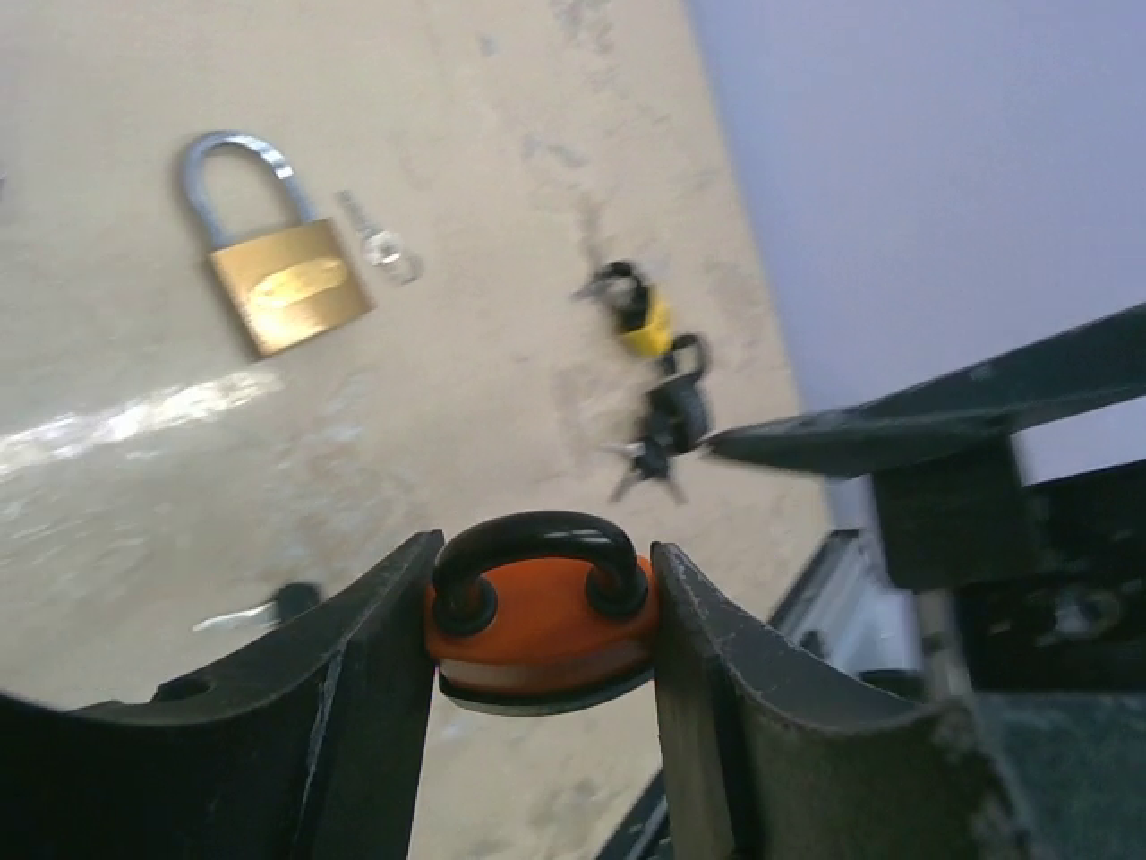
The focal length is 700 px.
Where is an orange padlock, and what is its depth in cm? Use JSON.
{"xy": [543, 610], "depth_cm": 11.8}
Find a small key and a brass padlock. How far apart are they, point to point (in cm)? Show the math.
Small key: pixel (384, 251), depth ≈ 38.8 cm
Brass padlock: pixel (292, 285), depth ≈ 32.6 cm
Difference across the image ≈ 4.1 cm
Depth difference = 38.8 - 32.6 = 6.2 cm
Total distance = sqrt(difference across the image^2 + depth difference^2) = sqrt(4.1^2 + 6.2^2) = 7.4 cm
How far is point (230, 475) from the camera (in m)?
0.31
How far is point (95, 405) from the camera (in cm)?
27.2
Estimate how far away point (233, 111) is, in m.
0.33
